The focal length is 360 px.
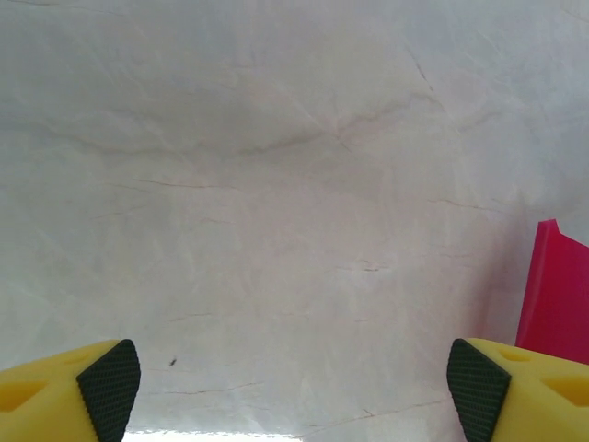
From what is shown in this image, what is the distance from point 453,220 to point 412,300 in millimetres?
55

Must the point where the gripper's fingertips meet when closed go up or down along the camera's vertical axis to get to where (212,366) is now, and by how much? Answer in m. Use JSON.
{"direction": "down", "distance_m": 0.029}

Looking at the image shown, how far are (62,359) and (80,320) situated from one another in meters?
0.069

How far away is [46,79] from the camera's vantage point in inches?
5.24

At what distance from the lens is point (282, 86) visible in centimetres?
17.1

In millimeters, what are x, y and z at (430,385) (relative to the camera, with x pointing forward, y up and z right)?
(213, -97, 84)

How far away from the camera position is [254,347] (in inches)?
6.63

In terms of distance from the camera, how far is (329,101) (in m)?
0.181

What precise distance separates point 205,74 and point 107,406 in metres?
0.130

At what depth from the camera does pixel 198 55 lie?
0.155 meters

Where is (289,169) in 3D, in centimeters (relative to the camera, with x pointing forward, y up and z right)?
(17.3, 2.5, 0.0)

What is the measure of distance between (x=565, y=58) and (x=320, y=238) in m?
0.234

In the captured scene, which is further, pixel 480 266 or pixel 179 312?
pixel 480 266

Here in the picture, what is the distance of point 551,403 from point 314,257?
0.124 m

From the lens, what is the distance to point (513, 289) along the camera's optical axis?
240 mm

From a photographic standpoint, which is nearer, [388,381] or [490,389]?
[490,389]

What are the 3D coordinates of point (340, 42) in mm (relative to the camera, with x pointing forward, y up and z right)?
(183, 91, 26)

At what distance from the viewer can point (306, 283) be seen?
0.179m

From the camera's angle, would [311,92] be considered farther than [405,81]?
No

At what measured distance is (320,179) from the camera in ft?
0.590

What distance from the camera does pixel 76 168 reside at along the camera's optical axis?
138mm

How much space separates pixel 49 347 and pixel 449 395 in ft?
0.706

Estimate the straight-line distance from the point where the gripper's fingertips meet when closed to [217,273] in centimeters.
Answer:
7.6

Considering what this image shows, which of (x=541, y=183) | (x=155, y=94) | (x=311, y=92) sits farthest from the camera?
(x=541, y=183)

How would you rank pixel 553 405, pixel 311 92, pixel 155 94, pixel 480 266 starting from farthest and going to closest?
pixel 480 266 → pixel 311 92 → pixel 155 94 → pixel 553 405

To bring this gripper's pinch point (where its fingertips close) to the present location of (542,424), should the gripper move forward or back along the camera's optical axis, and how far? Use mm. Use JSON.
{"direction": "back", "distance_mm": 31}

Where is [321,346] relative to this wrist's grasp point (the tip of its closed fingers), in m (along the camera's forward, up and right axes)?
(0.090, -0.028, 0.016)
